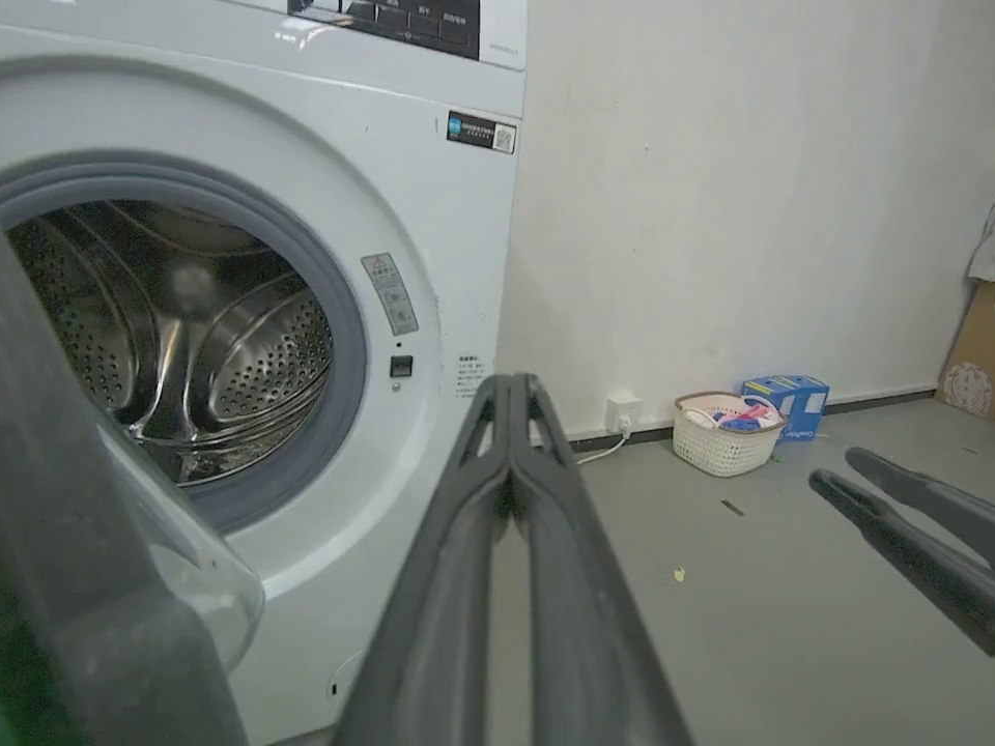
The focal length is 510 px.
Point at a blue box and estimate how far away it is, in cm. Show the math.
Location: (797, 392)
Endpoints: (785, 376), (785, 439)
Apparent span = 439 − 376 = 63 px
Real span ≈ 20.0 cm
Depth = focal length × real span / apparent span = 510 × 20.0 / 63 = 161.9 cm
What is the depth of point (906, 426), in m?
1.79
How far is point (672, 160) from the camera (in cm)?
118.5
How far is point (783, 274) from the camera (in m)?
1.48
